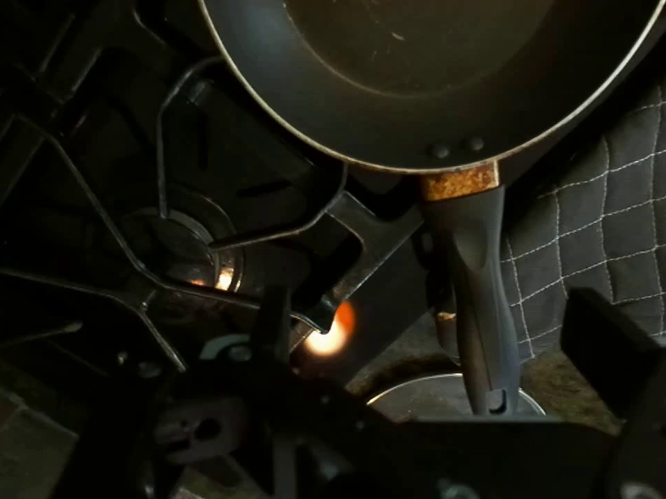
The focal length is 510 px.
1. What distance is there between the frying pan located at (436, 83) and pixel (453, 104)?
Looks like 14 mm.
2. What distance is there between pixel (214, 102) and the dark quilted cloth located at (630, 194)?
Looks like 267 mm.
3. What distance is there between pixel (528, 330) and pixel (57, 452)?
Looks like 383 mm.
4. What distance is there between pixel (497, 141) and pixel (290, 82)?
Looks like 102 mm.
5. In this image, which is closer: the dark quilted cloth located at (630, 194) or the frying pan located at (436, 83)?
The frying pan sits closer.
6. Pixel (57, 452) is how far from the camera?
It's about 413 mm away.
